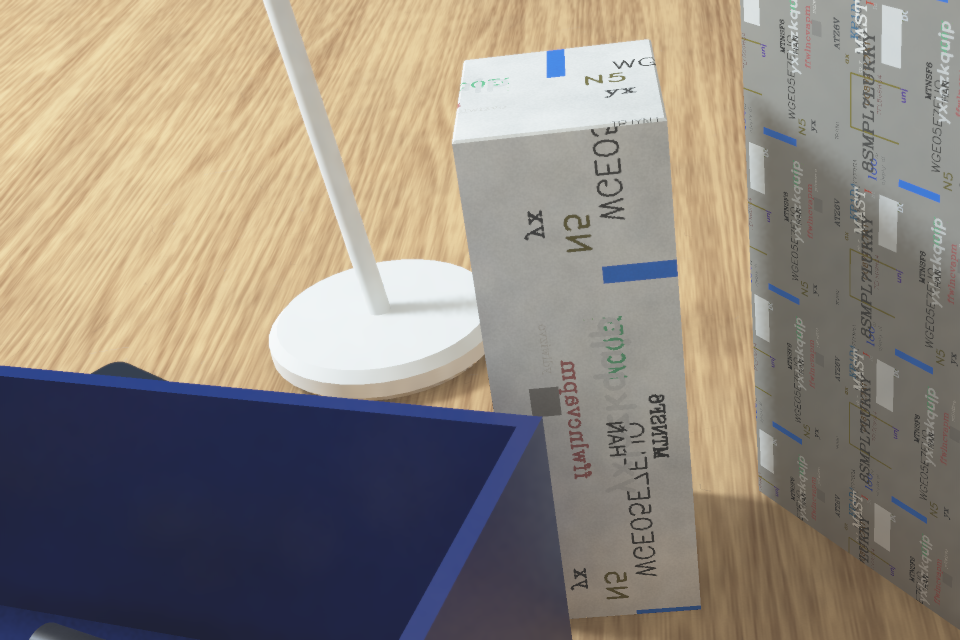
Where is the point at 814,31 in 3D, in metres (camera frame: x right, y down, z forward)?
(0.106, -0.091, 0.431)

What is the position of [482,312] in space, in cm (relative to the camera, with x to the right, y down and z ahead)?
(0.1, -0.2, 44.4)

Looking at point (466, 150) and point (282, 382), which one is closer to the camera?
point (466, 150)

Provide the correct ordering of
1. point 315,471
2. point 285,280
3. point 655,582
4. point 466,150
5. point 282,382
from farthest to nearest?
point 285,280 → point 282,382 → point 655,582 → point 315,471 → point 466,150

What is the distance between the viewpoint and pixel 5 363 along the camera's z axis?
741mm

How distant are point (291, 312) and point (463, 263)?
4.37 inches

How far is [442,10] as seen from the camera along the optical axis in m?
1.18

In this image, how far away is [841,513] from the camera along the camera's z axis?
516mm

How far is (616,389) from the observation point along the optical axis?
18.01 inches

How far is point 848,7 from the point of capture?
41.4cm

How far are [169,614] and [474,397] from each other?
189 mm

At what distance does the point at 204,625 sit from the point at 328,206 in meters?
0.39

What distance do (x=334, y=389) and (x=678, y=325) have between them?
253 millimetres

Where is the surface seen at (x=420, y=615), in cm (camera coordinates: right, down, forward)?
(-1.5, 7.6, 34.8)

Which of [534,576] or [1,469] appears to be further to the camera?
[1,469]

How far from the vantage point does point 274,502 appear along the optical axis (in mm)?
470

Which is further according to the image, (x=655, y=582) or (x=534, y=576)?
(x=655, y=582)

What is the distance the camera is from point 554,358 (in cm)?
45.2

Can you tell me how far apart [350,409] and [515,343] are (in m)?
0.06

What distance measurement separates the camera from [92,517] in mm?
508

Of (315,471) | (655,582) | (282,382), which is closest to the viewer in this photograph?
(315,471)

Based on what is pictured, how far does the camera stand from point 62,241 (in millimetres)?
870

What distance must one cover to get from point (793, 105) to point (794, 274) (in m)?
0.07
